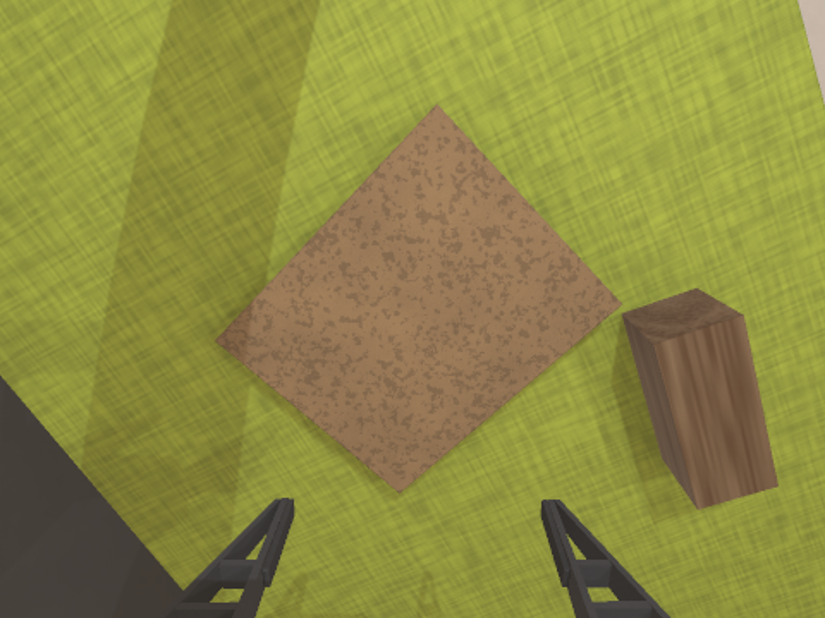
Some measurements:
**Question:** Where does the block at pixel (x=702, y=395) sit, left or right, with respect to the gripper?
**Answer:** right

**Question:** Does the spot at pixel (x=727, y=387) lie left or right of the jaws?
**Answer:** right

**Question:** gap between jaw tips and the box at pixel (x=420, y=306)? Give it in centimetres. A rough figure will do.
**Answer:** 16

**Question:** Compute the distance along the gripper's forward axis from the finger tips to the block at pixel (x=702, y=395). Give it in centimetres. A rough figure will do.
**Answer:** 14

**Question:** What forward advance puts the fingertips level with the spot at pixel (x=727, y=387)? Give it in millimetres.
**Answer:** 138

